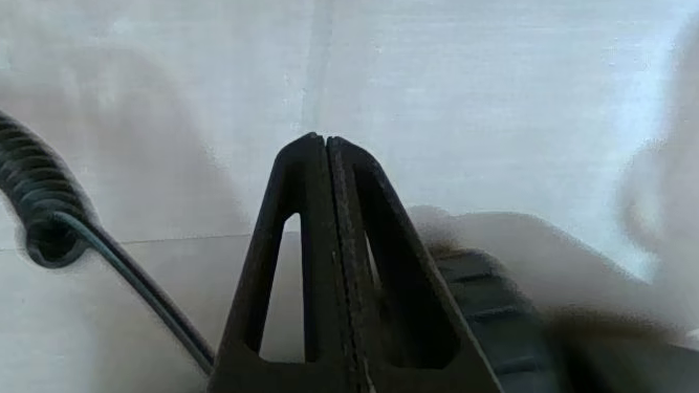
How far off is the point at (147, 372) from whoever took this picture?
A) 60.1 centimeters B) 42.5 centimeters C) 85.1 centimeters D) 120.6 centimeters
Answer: B
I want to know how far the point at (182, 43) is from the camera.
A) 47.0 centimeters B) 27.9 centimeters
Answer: B
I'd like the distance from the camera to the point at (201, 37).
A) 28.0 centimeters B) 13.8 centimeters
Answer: A
